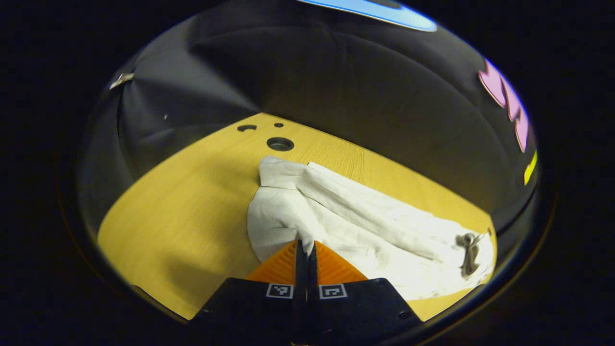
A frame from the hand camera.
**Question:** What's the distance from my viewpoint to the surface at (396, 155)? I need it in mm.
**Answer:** 339

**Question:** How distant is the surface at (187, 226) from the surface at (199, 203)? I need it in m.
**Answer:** 0.038

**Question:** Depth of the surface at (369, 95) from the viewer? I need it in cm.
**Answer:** 24.4

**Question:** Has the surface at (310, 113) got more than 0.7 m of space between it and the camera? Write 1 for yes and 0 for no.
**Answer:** 0

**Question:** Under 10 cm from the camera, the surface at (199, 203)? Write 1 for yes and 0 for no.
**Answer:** 0

